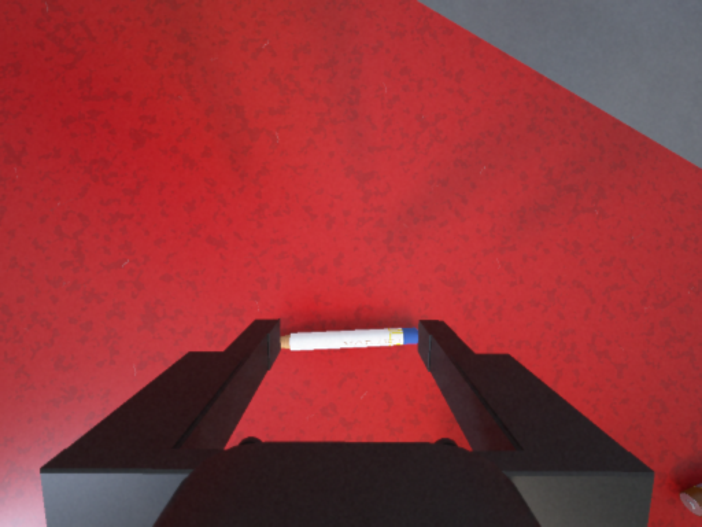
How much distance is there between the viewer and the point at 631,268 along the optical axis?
0.771ft

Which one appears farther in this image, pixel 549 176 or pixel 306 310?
pixel 549 176

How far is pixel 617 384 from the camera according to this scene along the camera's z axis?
227 millimetres

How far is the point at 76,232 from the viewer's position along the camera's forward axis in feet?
0.68

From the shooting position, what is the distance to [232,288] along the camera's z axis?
213mm

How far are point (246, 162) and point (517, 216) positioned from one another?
19.9 centimetres

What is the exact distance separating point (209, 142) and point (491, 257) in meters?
0.21

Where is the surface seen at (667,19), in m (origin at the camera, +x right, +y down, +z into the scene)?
(1.019, -0.785, 1.018)

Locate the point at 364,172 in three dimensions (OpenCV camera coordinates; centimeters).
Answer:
(0.9, -6.5, 22.6)

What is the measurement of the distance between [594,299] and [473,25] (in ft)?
3.52

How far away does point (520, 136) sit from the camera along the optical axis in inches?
9.31

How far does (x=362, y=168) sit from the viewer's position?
0.740ft

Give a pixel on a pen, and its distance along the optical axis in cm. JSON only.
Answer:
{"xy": [350, 338], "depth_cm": 20.5}

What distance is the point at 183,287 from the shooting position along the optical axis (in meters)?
0.21

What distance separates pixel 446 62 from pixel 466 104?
3.6cm

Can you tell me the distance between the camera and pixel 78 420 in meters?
0.20

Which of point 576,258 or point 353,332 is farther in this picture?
point 576,258
